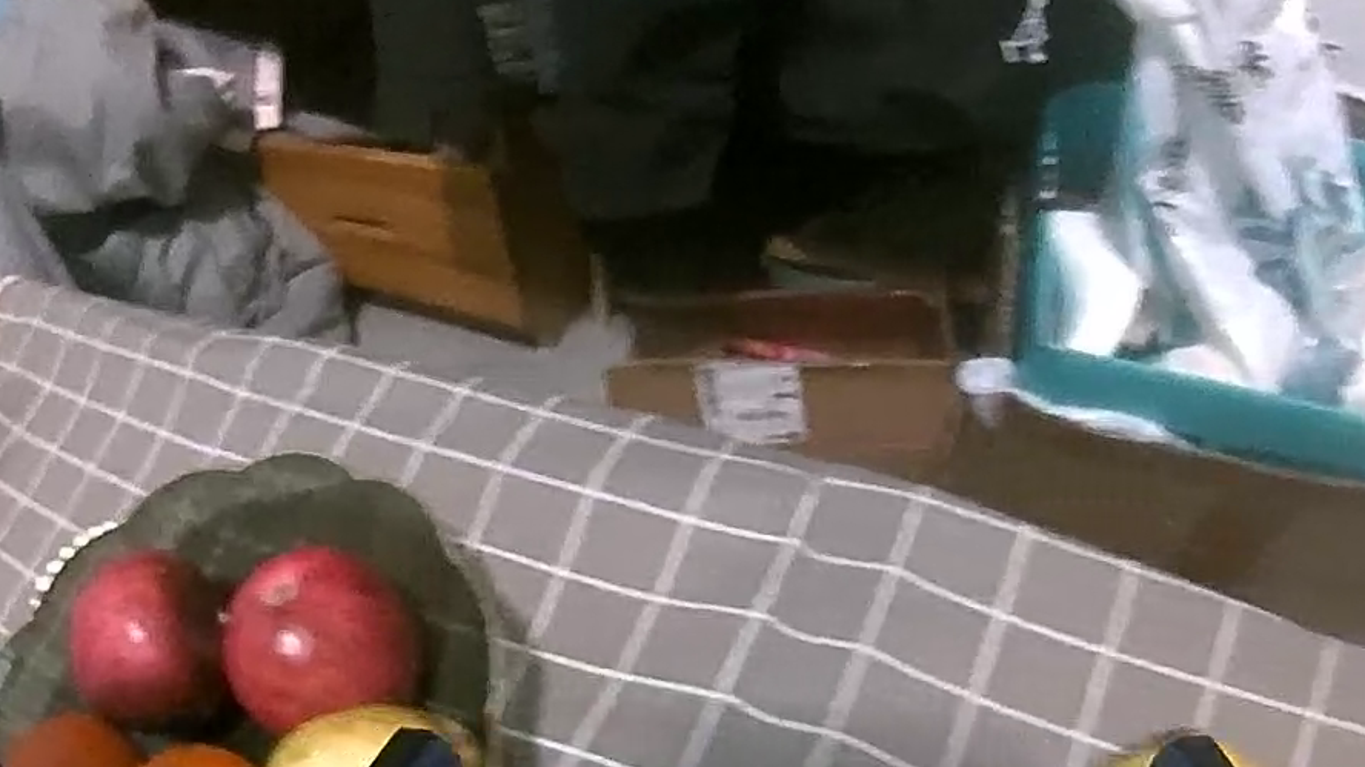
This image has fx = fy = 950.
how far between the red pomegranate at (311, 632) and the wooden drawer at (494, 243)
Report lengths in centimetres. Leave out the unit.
61.7
